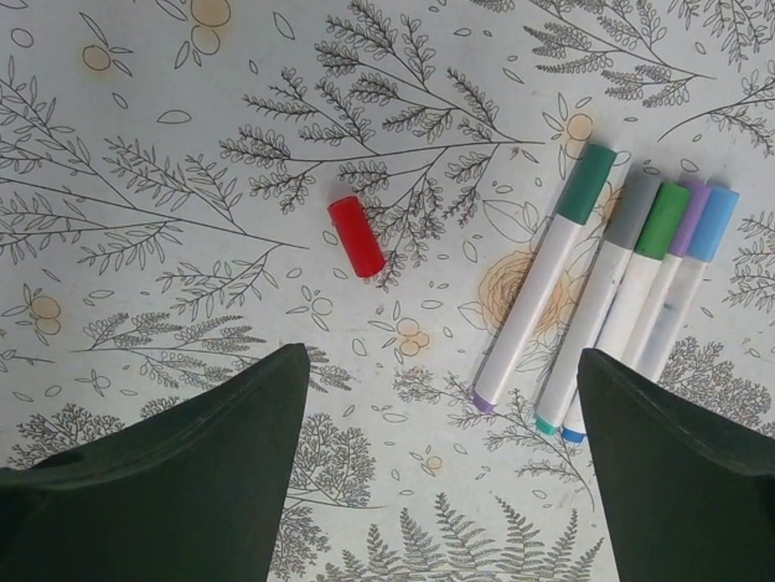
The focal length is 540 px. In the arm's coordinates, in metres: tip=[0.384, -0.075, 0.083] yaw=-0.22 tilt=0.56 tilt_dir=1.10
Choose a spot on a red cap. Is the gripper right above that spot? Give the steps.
Red cap: pixel (347, 210)
Spot straight below the gripper: (420, 274)
Error right in the picture ≈ -0.028 m
Error up in the picture ≈ 0.029 m
Picture right, in the arm's axes = (cos(yaw), sin(yaw)) = (cos(-0.22), sin(-0.22)) = (0.976, -0.218)
Picture up, in the arm's axes = (-sin(yaw), cos(yaw)) = (0.218, 0.976)
Move = error right · picture right + error up · picture up = -0.028 · (0.976, -0.218) + 0.029 · (0.218, 0.976) = (-0.021, 0.034) m
Target = tip + move = (0.384, -0.075) + (-0.021, 0.034) = (0.363, -0.041) m
Length of the move = √((-0.021)² + 0.034²) = 0.040 m
Lined up (within 0.02 m)? 0.040 ≥ 0.02, so no
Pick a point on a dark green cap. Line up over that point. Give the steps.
Dark green cap: pixel (580, 194)
Spot straight below the gripper: (420, 274)
Error right in the picture ≈ 0.062 m
Error up in the picture ≈ 0.034 m
Picture right, in the arm's axes = (cos(yaw), sin(yaw)) = (cos(-0.22), sin(-0.22)) = (0.976, -0.218)
Picture up, in the arm's axes = (-sin(yaw), cos(yaw)) = (0.218, 0.976)
Move = error right · picture right + error up · picture up = 0.062 · (0.976, -0.218) + 0.034 · (0.218, 0.976) = (0.068, 0.020) m
Target = tip + move = (0.384, -0.075) + (0.068, 0.020) = (0.452, -0.055) m
Length of the move = √(0.068² + 0.020²) = 0.071 m
Lined up before the move (within 0.02 m)? 0.071 ≥ 0.02, so no
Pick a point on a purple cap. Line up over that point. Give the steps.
Purple cap: pixel (701, 191)
Spot straight below the gripper: (420, 274)
Error right in the picture ≈ 0.112 m
Error up in the picture ≈ 0.034 m
Picture right, in the arm's axes = (cos(yaw), sin(yaw)) = (cos(-0.22), sin(-0.22)) = (0.976, -0.218)
Picture up, in the arm's axes = (-sin(yaw), cos(yaw)) = (0.218, 0.976)
Move = error right · picture right + error up · picture up = 0.112 · (0.976, -0.218) + 0.034 · (0.218, 0.976) = (0.117, 0.009) m
Target = tip + move = (0.384, -0.075) + (0.117, 0.009) = (0.501, -0.066) m
Length of the move = √(0.117² + 0.009²) = 0.117 m
Lined up before the move (within 0.02 m)? 0.117 ≥ 0.02, so no
